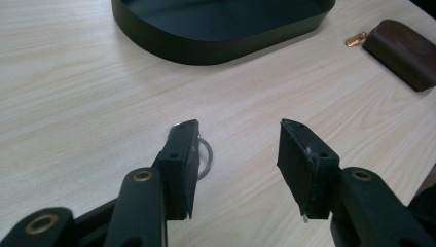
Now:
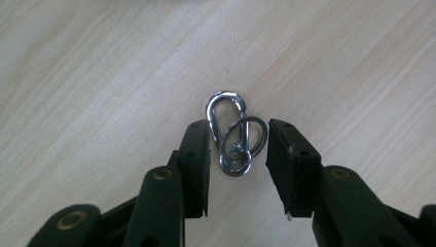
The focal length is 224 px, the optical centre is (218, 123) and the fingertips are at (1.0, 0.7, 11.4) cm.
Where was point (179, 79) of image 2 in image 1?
[149, 113]
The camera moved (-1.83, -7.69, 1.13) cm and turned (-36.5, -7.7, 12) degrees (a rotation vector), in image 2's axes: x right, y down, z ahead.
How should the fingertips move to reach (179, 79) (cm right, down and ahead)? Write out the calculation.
Same point in image 1: (149, 113)
Lens distortion: small
With the camera's turn undone = (149, 113) rotated by (36.5, 7.7, -12) degrees = (151, -37)
Disparity in y = -37 - 79 = -116 px
Pixels from centre = -37 - 123 = -160 px
Depth = (focal length · move down - pixels from centre · move ahead) / disparity = (224 · (-7.69) - (-160) · 1.13) / (-116) = (-1722.56 - (-180.8)) / (-116) = -1541.76 / (-116) = 13.3 cm
Right of the camera = (x - centre x) · depth / focal length = (179 - 218) · 13.3 / 224 = -2.3 cm
Down from the camera = (y - centre y) · depth / focal length = (79 - 123) · 13.3 / 224 = -2.6 cm
From the fingertips = (right, down, depth) - fingertips = (-2.3, -2.6, 13.3) - (1.0, 0.7, 11.4) = (-3.3, -3.3, 1.9) cm
Between the fingers? no
